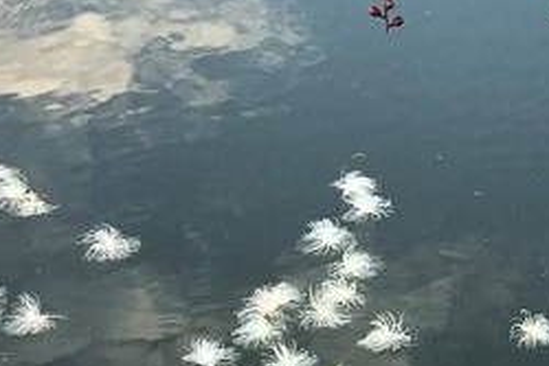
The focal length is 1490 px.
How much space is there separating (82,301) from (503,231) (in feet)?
2.09

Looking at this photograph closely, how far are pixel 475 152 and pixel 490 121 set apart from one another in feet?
0.24

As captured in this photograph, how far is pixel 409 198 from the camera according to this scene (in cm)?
231

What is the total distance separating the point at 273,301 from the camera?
2.19 metres

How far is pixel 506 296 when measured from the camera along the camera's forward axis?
2126mm

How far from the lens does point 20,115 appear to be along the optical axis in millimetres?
2602

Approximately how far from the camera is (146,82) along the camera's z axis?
8.58ft

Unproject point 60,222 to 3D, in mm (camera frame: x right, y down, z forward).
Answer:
(-337, 62, 2391)

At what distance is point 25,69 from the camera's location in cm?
269

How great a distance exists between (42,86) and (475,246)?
870 mm

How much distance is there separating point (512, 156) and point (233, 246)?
457 mm

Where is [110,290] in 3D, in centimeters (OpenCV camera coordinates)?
(-24, 16, 227)

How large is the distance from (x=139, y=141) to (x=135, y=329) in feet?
1.37

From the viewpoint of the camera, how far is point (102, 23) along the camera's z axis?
274 cm

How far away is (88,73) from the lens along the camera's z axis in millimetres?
2654

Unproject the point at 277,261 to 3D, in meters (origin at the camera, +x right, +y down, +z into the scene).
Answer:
(0.01, 0.12, 2.26)

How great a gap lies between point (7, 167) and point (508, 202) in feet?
2.71

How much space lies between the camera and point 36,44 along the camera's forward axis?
2.73m
